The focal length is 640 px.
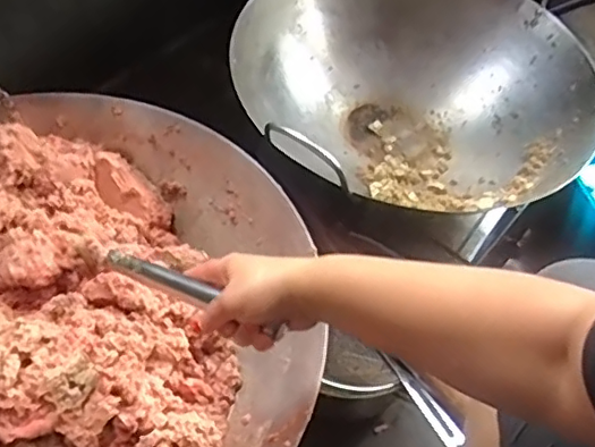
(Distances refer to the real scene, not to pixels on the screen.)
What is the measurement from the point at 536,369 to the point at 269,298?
204mm

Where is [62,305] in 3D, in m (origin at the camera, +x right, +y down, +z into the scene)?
(-0.238, 0.084, 0.638)

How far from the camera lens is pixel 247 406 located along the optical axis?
71.9cm

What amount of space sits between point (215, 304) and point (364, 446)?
0.479 metres

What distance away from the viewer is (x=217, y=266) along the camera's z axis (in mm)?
558

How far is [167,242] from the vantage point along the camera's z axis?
789 millimetres

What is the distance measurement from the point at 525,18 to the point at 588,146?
0.274m

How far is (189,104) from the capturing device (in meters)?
1.272

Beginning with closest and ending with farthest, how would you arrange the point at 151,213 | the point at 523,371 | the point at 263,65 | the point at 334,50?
the point at 523,371 < the point at 151,213 < the point at 263,65 < the point at 334,50

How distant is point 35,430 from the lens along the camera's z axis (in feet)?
1.850

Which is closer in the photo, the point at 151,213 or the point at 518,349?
the point at 518,349

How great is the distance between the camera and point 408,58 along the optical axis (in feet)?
3.664

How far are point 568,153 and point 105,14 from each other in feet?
2.566

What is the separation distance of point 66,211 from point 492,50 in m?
0.726

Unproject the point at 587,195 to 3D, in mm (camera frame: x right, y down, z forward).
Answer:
(471, -42, 1066)

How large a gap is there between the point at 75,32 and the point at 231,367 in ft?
2.203

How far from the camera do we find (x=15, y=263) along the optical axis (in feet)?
2.121

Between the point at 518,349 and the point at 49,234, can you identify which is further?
the point at 49,234

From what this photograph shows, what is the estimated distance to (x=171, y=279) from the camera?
1.927 feet

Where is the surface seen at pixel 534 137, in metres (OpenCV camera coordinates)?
(0.353, -0.125, 0.985)

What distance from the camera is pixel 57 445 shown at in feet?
1.883

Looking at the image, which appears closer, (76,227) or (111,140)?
(76,227)

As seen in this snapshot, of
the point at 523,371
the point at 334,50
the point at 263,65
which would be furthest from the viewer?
the point at 334,50
